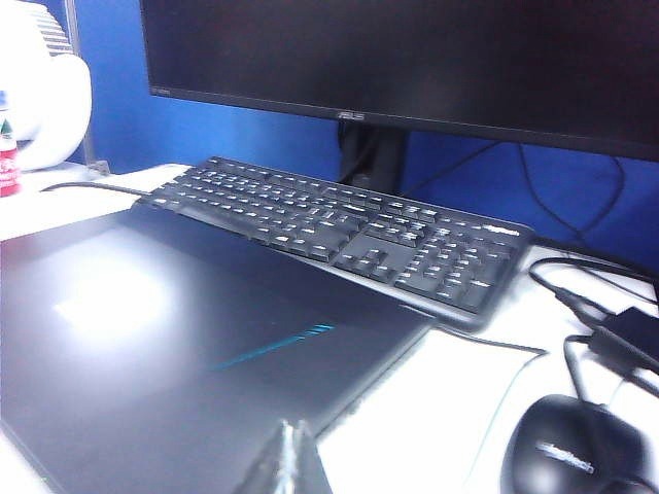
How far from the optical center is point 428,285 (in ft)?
1.304

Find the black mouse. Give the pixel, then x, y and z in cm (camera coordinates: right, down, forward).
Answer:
(561, 453), at (10.5, 9.6, 21.8)

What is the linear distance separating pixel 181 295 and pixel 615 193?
0.479 meters

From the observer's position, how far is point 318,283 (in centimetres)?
37.6

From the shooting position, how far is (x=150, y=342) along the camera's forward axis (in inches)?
11.52

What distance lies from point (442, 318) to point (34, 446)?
0.277 m

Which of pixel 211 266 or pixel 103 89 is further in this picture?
pixel 103 89

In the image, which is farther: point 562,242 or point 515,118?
point 562,242

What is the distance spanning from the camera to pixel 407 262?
0.427 meters

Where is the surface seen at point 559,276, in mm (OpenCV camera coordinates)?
(231, 32, 484)

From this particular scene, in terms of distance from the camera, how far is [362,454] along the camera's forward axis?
0.252 metres

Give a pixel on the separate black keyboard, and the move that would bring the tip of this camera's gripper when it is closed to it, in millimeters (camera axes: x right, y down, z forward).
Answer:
(340,227), offset (14, -55, 385)

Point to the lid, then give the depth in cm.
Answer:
[186, 351], 28.6 cm

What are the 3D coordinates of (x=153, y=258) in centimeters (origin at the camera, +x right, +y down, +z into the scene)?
(-15.4, 1.1, 39.9)

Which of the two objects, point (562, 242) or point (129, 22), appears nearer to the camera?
point (562, 242)

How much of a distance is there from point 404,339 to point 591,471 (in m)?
0.130

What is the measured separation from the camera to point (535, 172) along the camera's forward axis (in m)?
0.565

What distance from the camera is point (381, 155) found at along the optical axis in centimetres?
54.2

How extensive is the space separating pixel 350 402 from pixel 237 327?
97 millimetres

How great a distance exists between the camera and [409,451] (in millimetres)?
256
